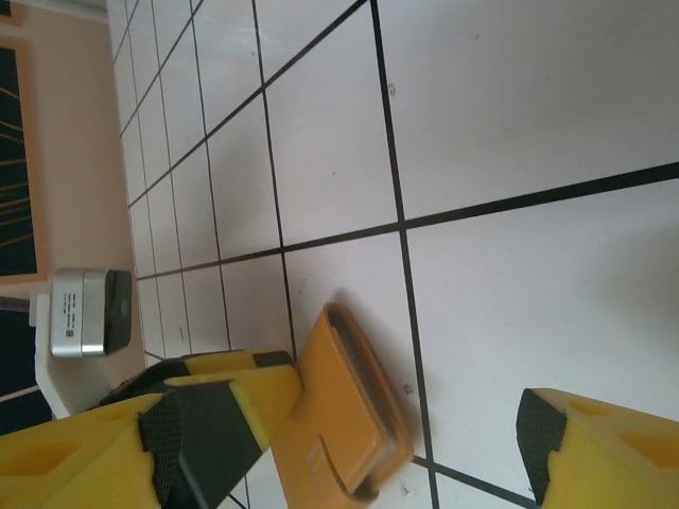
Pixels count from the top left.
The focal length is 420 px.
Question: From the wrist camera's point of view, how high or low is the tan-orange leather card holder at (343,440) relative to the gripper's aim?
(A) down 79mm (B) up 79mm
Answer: A

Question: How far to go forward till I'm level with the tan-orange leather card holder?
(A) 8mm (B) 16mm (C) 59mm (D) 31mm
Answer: C

